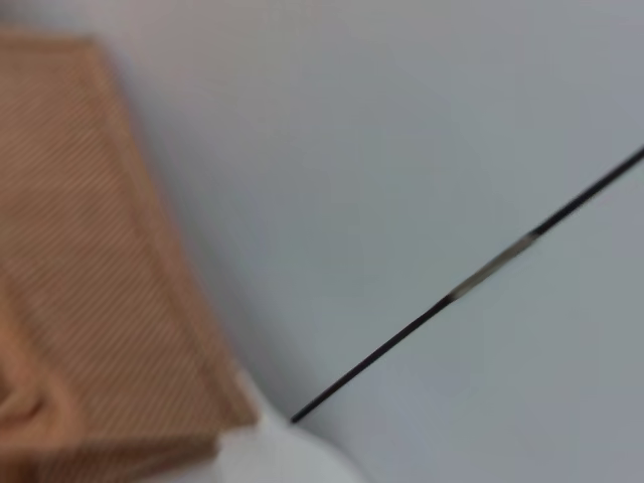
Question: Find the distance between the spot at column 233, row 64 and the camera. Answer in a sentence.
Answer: I'd say 32.3 centimetres.

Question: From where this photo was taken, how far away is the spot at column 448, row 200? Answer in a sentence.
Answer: I'd estimate 27.0 centimetres.

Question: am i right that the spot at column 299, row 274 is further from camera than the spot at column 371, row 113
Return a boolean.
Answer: True

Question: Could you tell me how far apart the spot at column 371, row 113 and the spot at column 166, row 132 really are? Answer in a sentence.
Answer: I'd say 14.6 centimetres.

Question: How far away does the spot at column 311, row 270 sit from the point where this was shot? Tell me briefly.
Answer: 32.6 centimetres from the camera.

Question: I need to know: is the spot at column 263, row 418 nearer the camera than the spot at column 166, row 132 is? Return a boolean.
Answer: True

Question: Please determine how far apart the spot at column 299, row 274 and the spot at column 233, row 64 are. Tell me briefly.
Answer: Around 11.6 centimetres, point to point.

